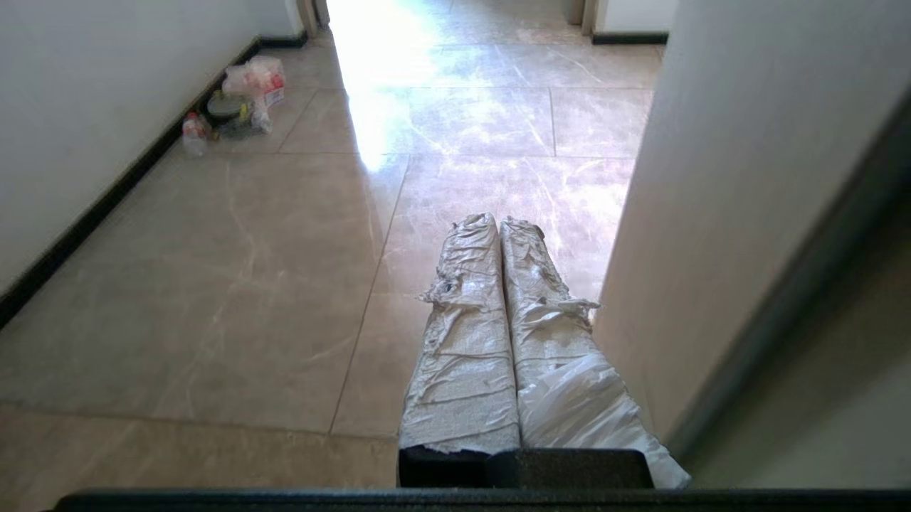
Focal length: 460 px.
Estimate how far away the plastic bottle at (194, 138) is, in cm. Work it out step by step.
Real size ≈ 14.2 cm
Endpoints: (194, 112), (194, 157)
Size in the image = 157 - 112 = 45 px
Depth = focal length * real size / size in the image = 460 * 14.2 / 45 = 145.2 cm
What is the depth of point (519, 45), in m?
1.836
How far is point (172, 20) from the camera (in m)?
1.420
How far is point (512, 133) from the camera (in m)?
1.380
